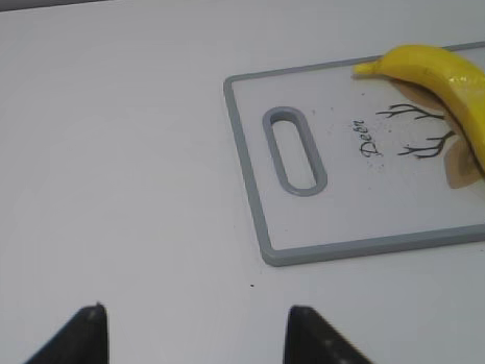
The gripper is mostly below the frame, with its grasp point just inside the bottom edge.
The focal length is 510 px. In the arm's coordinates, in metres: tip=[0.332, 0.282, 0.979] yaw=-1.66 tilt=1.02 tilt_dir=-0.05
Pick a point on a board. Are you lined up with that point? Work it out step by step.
Board: pixel (349, 247)
Where the gripper would land if lowered straight down: below the picture
Error right in the picture ~ 0.105 m
Error up in the picture ~ 0.168 m
Picture right, in the arm's axes = (cos(yaw), sin(yaw)) = (cos(-1.66), sin(-1.66)) = (-0.089, -0.996)
Picture up, in the arm's axes = (-sin(yaw), cos(yaw)) = (0.996, -0.089)
Move = error right * picture right + error up * picture up = 0.105 * (-0.089, -0.996) + 0.168 * (0.996, -0.089) = (0.158, -0.120) m
New position = tip + move = (0.332, 0.282) + (0.158, -0.120) = (0.490, 0.162) m
Distance to move = sqrt(0.158**2 + (-0.120)**2) = 0.198 m
Lined up (within 0.02 m)? 0.198 >= 0.02, so no
